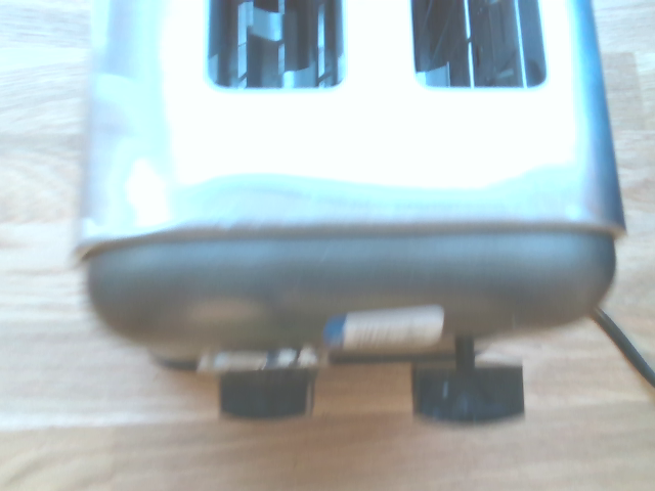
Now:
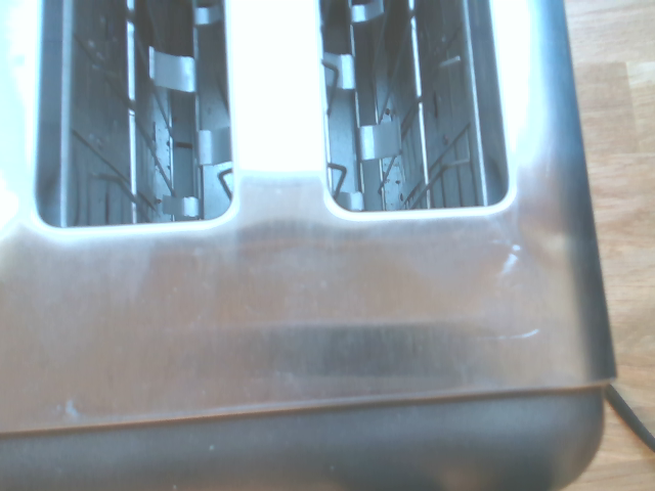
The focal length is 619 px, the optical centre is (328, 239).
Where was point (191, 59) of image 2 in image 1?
[278, 15]
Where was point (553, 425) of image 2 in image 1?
[576, 253]
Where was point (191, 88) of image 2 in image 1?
[278, 37]
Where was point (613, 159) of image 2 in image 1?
[623, 135]
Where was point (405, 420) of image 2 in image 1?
[466, 240]
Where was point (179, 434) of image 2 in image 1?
[302, 238]
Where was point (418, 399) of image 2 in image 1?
[476, 224]
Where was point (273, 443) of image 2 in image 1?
[369, 250]
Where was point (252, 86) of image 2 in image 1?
out of view
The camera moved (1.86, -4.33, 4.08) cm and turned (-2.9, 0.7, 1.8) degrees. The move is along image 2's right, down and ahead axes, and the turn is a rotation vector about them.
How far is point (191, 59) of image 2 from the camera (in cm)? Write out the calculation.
Match in image 1: (278, 15)
Lens distortion: small
With the camera's turn undone = (278, 15) rotated by (2.9, -0.7, -1.8) degrees = (262, -20)
Parallax in y = -20 − 59 = -79 px
Pixels from centre = -20 − 239 = -259 px
Depth = (focal length × move down − pixels from centre × move ahead) / parallax = (619 × (-4.33) − (-259) × 4.08) / (-79) = (-2680.27 − (-1056.72)) / (-79) = -1623.55 / (-79) = 20.6 cm
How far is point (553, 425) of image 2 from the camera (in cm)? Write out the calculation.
Match in image 1: (576, 253)
Lens distortion: small
With the camera's turn undone = (576, 253) rotated by (2.9, -0.7, -1.8) degrees = (567, 214)
Parallax in y = 214 − 425 = -211 px
Pixels from centre = 214 − 239 = -25 px
Depth = (focal length × move down − pixels from centre × move ahead) / parallax = (619 × (-4.33) − (-25) × 4.08) / (-211) = (-2680.27 − (-102)) / (-211) = -2578.27 / (-211) = 12.2 cm
